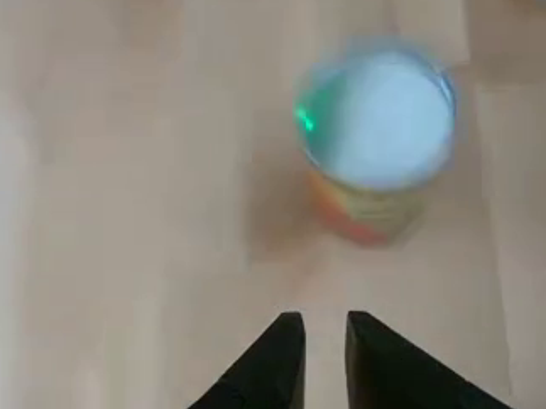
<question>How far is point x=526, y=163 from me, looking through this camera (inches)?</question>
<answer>That's 12.2 in.</answer>
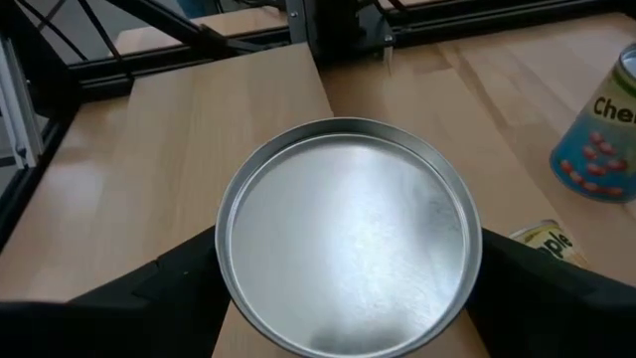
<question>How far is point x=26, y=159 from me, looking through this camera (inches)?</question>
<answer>That's 13.6 in.</answer>
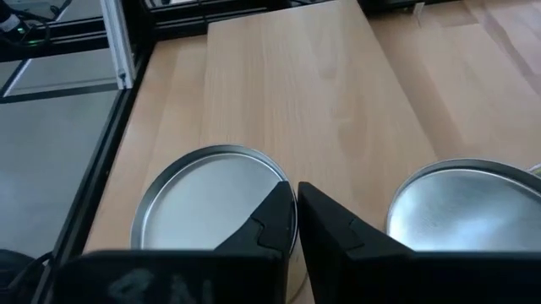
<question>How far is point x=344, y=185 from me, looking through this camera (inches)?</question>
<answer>That's 8.3 in.</answer>
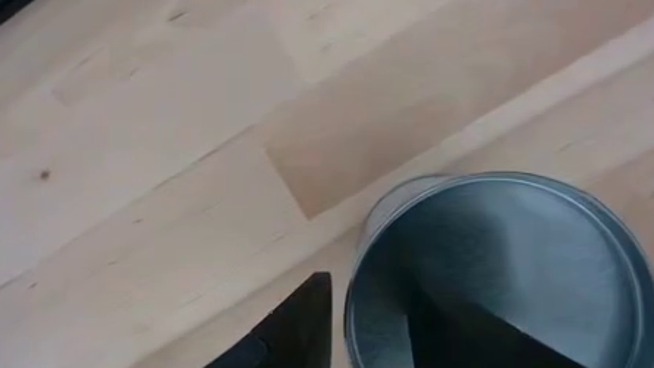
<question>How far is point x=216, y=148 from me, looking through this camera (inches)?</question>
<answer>That's 7.8 in.</answer>
